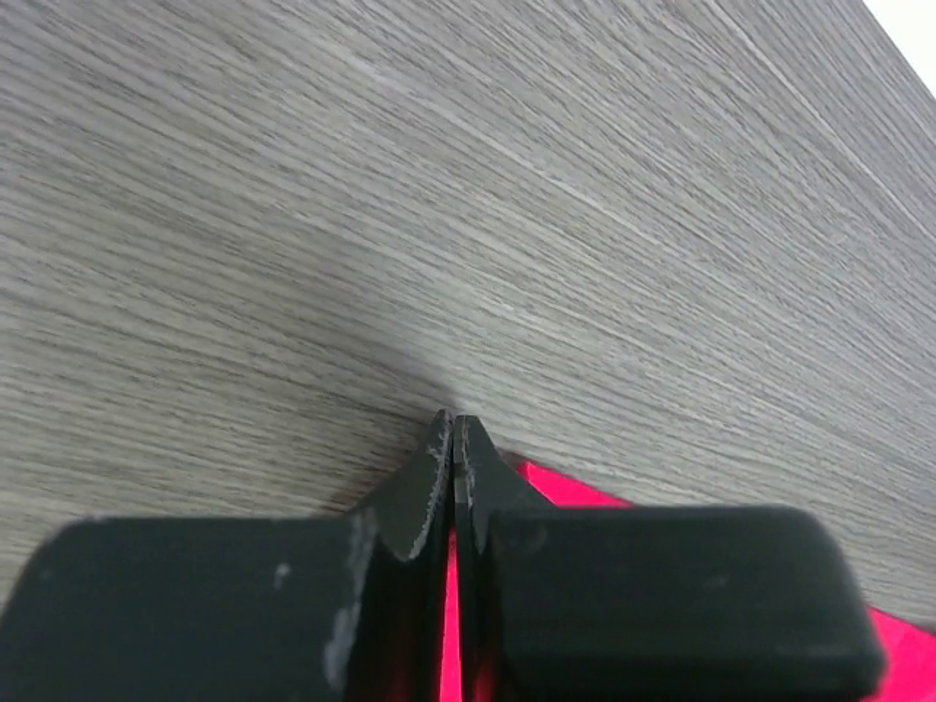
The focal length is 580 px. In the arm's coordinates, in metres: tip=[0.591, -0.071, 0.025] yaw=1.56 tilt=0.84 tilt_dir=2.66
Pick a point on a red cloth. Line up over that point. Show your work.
Red cloth: at (911, 647)
Spot straight below the gripper: (448, 420)
Offset right in the picture ~ 0.272 m
Offset up in the picture ~ -0.159 m
Picture right, in the arm's axes = (cos(yaw), sin(yaw)) = (cos(1.56), sin(1.56)) = (0.011, 1.000)
Picture up, in the arm's axes = (-sin(yaw), cos(yaw)) = (-1.000, 0.011)
Move = offset right * picture right + offset up * picture up = 0.272 * (0.011, 1.000) + (-0.159) * (-1.000, 0.011) = (0.162, 0.270) m
Target = tip + move = (0.591, -0.071) + (0.162, 0.270) = (0.753, 0.199) m
Length of the move = sqrt(0.162**2 + 0.270**2) = 0.315 m
Lined up before the move (within 0.02 m)? 0.315 >= 0.02, so no
